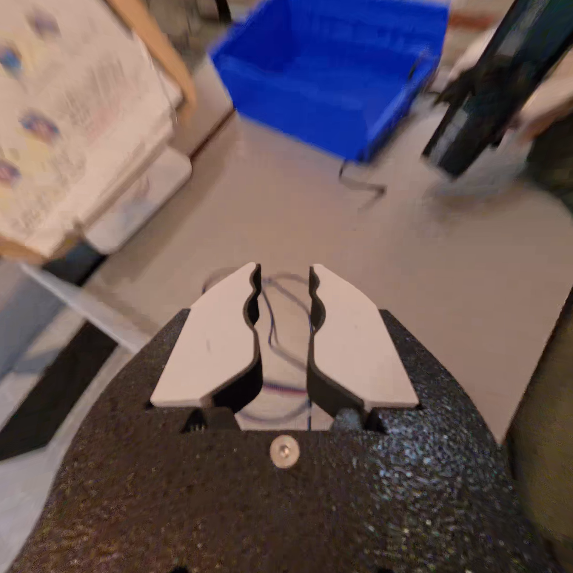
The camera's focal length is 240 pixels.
- the surface at (x=317, y=186) range from camera: 38.5 cm
- the surface at (x=552, y=44) observed depth: 16.7 cm
- the surface at (x=325, y=170) minus the surface at (x=169, y=364) depth: 32.0 cm
- range to the surface at (x=159, y=27): 198.5 cm
- camera-to-surface at (x=297, y=427) distance: 28.2 cm
- the surface at (x=497, y=397) camera range: 25.9 cm
